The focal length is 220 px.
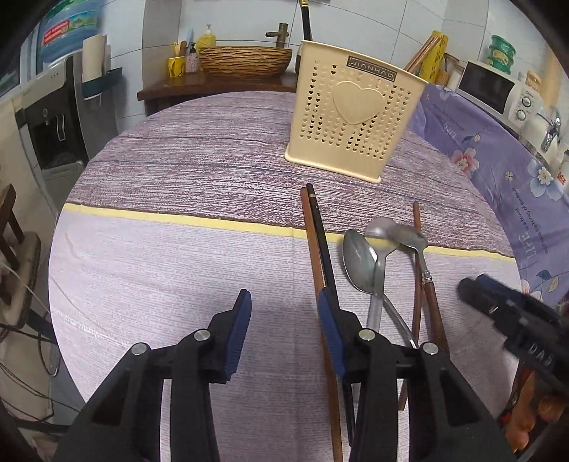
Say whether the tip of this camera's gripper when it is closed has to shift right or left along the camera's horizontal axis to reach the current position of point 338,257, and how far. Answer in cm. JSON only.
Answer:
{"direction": "right", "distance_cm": 4.5}

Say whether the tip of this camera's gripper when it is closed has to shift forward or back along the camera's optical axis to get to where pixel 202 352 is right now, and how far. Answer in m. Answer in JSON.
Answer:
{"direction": "back", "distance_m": 0.066}

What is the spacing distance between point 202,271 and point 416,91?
271 mm

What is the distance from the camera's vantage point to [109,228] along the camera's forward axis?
16.0 centimetres

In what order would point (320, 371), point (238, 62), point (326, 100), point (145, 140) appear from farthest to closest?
point (238, 62)
point (145, 140)
point (326, 100)
point (320, 371)

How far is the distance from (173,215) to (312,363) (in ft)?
0.553

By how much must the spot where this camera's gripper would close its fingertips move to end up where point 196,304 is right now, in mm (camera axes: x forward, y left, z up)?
(6, 61, -10)

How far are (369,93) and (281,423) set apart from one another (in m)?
0.289

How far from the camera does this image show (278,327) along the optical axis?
0.136 metres

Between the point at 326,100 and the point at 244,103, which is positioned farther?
the point at 244,103

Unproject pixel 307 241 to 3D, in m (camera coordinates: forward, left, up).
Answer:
(0.187, -0.019, -0.002)

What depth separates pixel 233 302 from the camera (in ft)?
0.466

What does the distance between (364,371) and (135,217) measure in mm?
215

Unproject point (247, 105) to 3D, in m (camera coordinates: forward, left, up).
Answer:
(0.403, 0.081, 0.288)

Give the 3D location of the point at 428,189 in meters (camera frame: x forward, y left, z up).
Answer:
(0.292, -0.232, 0.079)

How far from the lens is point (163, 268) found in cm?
14.8

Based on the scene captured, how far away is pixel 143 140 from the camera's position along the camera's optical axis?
269 mm

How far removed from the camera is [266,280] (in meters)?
0.157

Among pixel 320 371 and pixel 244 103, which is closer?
pixel 320 371

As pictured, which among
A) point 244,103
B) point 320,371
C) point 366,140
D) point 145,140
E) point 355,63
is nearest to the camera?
point 320,371

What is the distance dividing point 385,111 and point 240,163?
0.180m

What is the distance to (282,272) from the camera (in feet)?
0.535

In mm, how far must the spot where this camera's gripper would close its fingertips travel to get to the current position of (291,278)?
32

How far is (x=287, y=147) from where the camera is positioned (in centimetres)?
27.0

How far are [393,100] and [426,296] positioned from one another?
200 millimetres

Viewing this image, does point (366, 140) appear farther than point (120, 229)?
Yes

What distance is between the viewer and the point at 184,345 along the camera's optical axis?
0.209 feet
